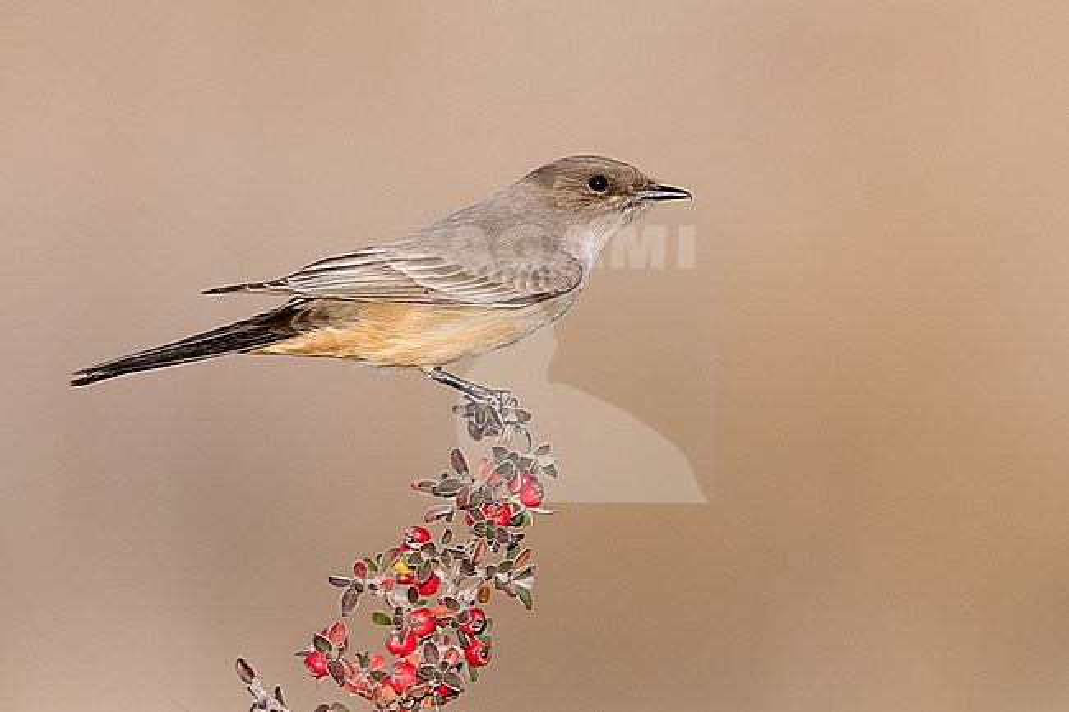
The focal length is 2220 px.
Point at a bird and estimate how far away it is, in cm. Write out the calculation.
Pixel: (436, 283)
Edge pixels: (71, 382), (688, 194)
Apparent span = √((688 - 71)² + (382 - 194)²) = 645 px
Real span ≈ 17.2 cm
Depth = focal length × real span / apparent span = 2220 × 17.2 / 645 = 59.2 cm
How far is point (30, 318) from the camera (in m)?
0.807
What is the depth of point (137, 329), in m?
0.794
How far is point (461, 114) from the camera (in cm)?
79.3
